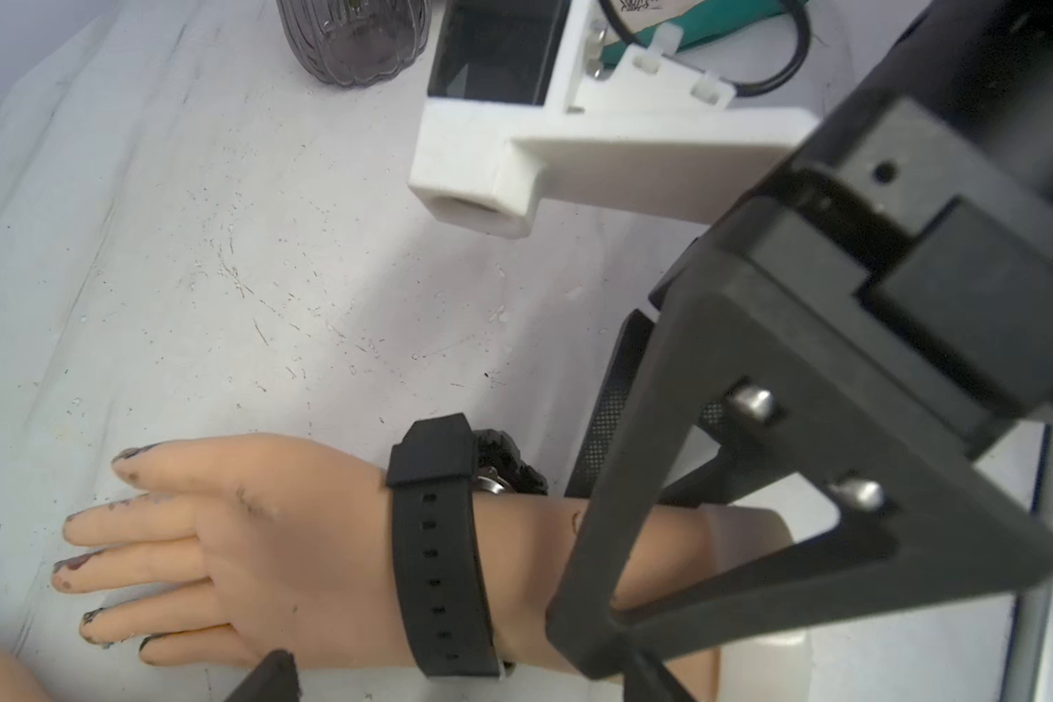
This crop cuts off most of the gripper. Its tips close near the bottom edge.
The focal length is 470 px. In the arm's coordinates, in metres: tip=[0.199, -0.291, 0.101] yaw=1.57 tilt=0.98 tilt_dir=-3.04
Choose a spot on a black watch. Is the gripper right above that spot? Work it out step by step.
Black watch: pixel (435, 564)
Where the gripper would land: (492, 680)
Error right in the picture ~ -0.013 m
Error up in the picture ~ 0.027 m
Picture right, in the arm's axes = (cos(yaw), sin(yaw)) = (cos(1.57), sin(1.57)) = (0.001, 1.000)
Picture up, in the arm's axes = (-sin(yaw), cos(yaw)) = (-1.000, 0.001)
Move = error right * picture right + error up * picture up = -0.013 * (0.001, 1.000) + 0.027 * (-1.000, 0.001) = (-0.027, -0.013) m
Goal = tip + move = (0.199, -0.291) + (-0.027, -0.013) = (0.172, -0.304) m
Distance to move = sqrt((-0.027)**2 + (-0.013)**2) = 0.030 m
Lined up (within 0.02 m)? 0.030 >= 0.02, so no
